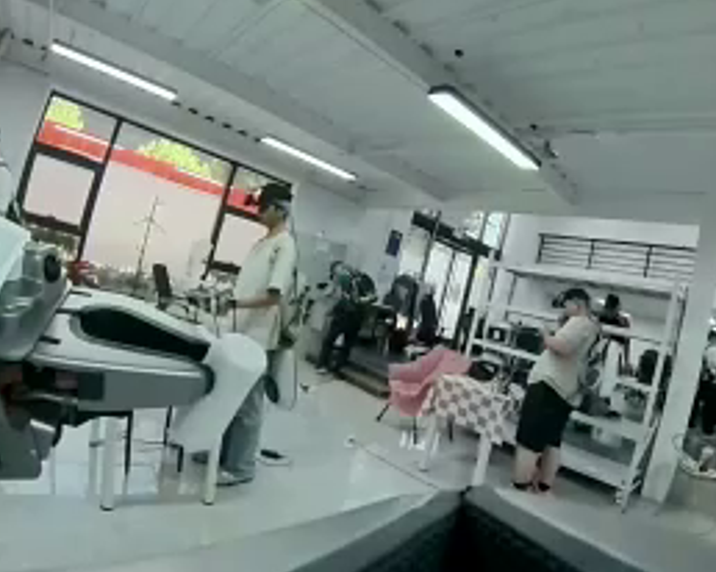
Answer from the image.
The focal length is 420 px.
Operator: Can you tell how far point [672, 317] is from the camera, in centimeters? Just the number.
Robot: 265.3
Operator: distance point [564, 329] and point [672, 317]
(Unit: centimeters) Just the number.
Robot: 108.0
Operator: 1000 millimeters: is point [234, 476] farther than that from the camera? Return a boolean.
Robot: true
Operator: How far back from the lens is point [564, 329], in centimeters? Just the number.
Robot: 252.7
